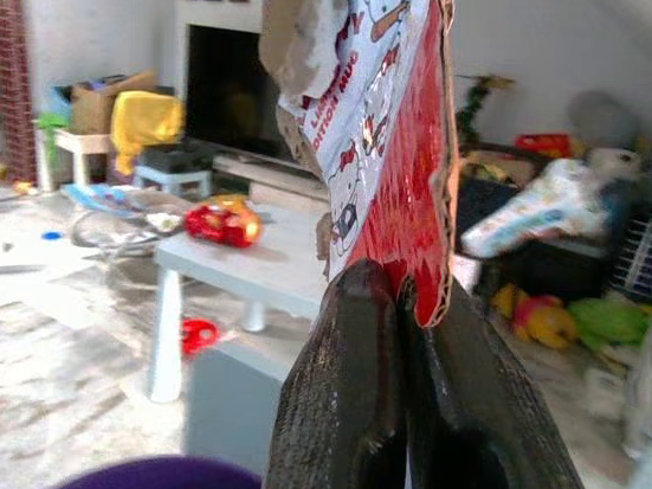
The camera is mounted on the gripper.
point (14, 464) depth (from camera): 103.8 cm
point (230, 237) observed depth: 112.5 cm
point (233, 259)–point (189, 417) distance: 58.1 cm
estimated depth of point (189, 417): 53.1 cm
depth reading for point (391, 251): 9.8 cm
